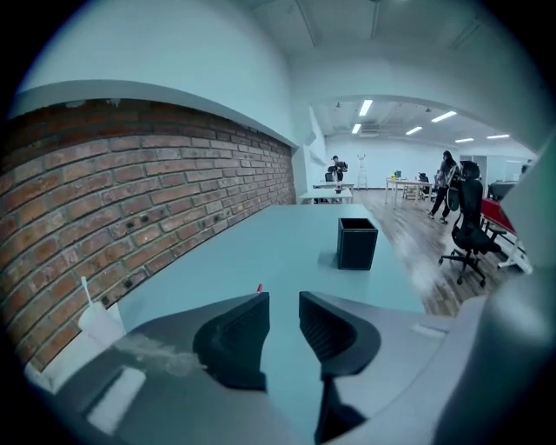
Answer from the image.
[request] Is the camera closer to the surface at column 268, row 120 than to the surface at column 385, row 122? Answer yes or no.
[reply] yes
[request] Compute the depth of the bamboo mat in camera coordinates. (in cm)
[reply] bamboo mat not visible
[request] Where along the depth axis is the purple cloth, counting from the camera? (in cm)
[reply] can't see any purple cloth
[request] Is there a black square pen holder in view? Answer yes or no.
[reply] yes
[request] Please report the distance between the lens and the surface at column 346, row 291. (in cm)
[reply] 25.9 cm
